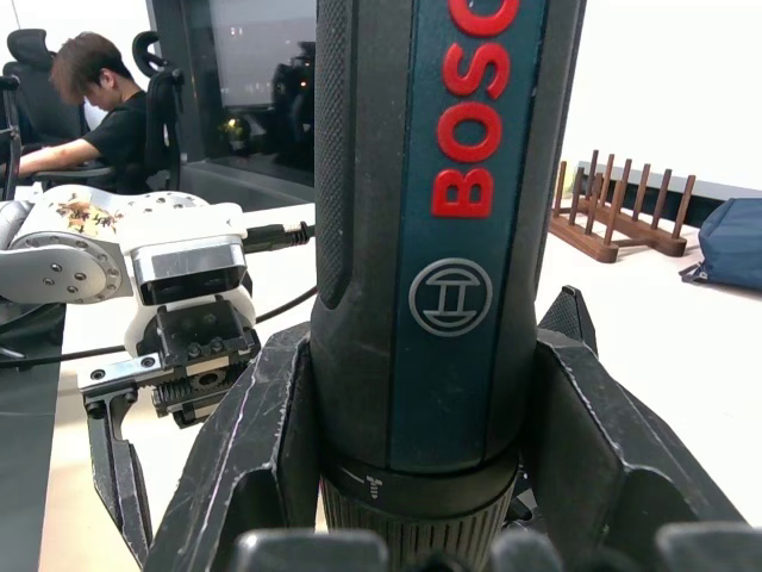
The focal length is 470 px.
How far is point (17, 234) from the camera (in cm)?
24.1
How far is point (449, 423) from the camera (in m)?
0.070
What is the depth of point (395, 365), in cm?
6.6
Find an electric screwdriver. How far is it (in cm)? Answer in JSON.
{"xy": [443, 95], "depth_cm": 5.7}
